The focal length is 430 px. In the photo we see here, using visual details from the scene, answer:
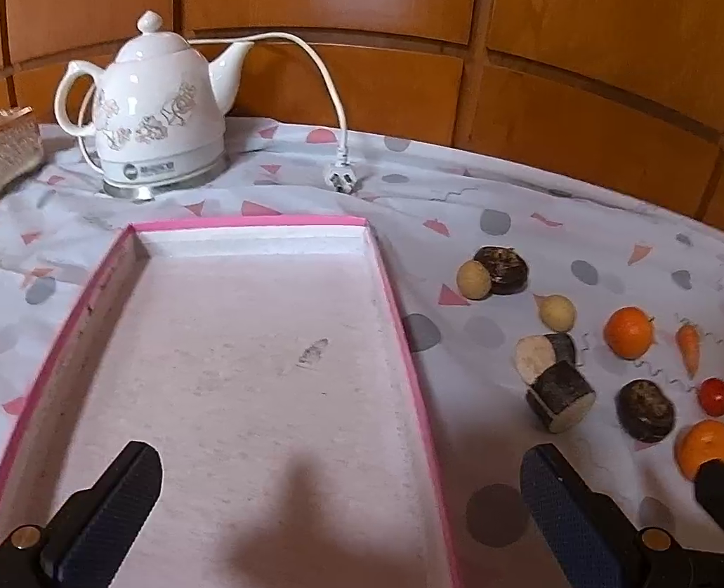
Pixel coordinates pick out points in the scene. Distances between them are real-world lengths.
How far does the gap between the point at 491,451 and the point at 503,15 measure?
0.460 meters

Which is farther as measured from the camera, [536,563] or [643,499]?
[643,499]

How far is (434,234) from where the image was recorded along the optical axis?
37.0cm

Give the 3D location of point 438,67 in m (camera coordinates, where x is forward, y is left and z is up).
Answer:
(0.457, -0.093, 0.269)

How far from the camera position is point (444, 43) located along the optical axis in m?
0.444

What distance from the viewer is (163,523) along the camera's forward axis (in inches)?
5.89

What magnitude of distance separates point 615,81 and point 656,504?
18.55 inches

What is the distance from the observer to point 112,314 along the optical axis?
0.818 feet

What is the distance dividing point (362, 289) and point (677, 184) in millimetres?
498

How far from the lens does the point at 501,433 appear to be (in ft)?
0.688

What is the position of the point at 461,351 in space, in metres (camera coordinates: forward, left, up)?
(0.254, -0.060, -0.034)

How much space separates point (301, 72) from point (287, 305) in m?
0.350

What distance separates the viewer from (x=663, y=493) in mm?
184

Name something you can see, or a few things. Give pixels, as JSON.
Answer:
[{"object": "pink-rimmed tray", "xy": [414, 362]}]

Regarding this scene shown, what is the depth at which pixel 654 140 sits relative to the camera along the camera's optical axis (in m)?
0.448

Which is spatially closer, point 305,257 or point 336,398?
point 336,398

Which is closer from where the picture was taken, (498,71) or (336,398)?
(336,398)

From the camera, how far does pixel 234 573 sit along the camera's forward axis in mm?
138
